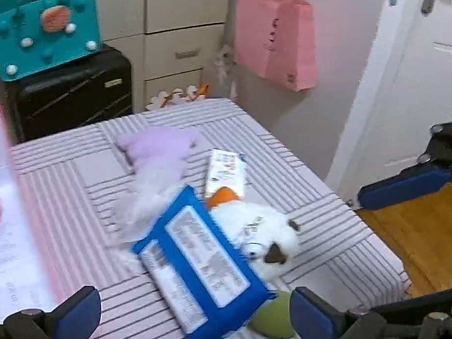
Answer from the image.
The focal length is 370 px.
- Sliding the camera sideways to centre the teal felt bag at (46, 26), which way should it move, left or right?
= left
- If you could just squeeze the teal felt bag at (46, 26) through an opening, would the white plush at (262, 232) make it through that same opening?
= yes
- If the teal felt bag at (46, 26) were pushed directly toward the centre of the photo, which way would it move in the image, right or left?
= right
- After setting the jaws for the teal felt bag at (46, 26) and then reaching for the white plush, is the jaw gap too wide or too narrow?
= too wide
